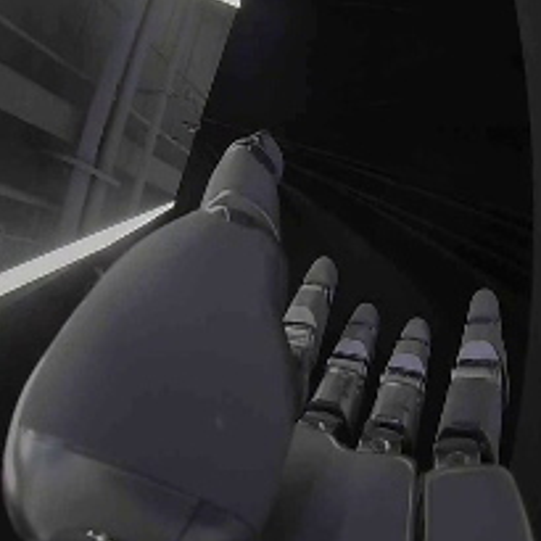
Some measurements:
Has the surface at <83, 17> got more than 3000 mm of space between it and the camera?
Nope.
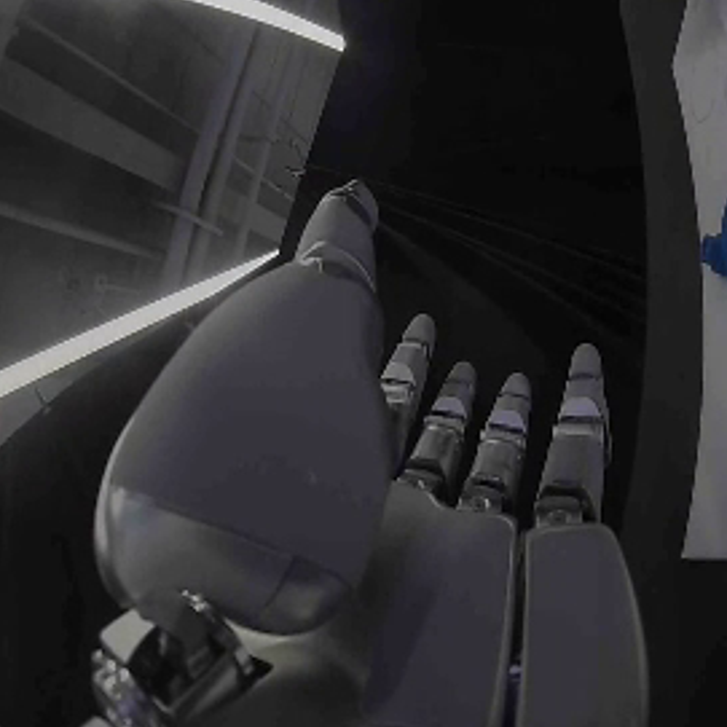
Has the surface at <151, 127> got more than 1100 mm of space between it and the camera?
Yep.
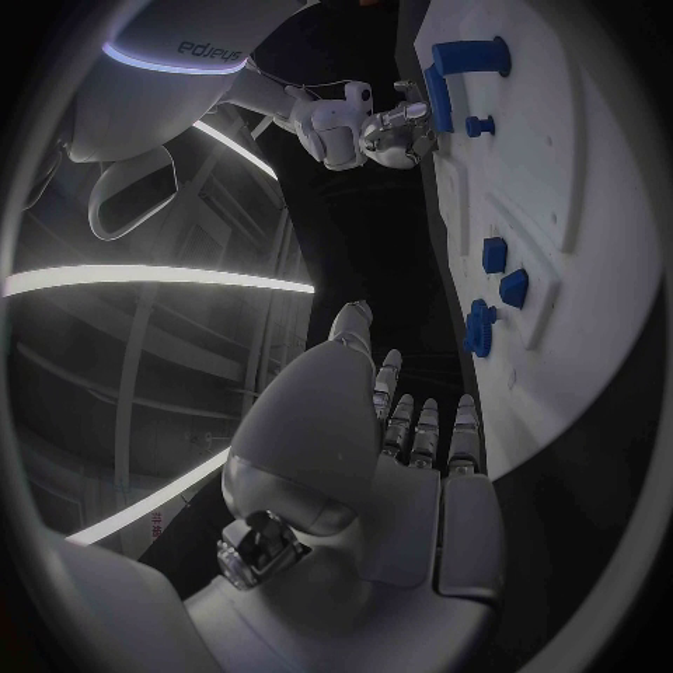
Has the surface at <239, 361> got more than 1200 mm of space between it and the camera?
Yep.
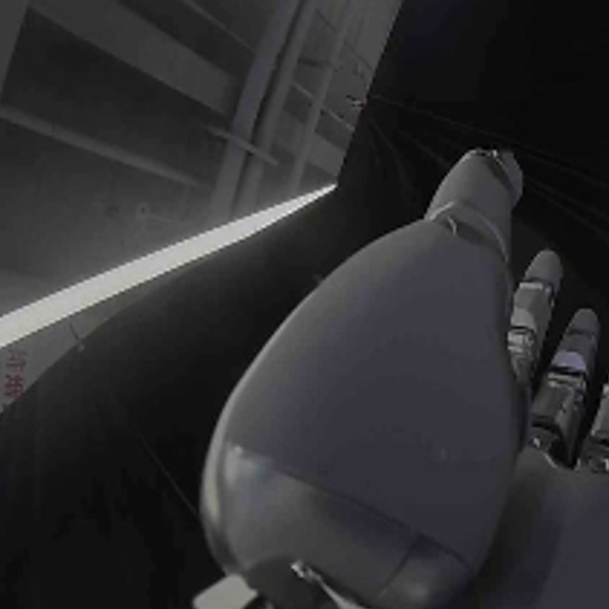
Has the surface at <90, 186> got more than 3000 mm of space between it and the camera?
Nope.
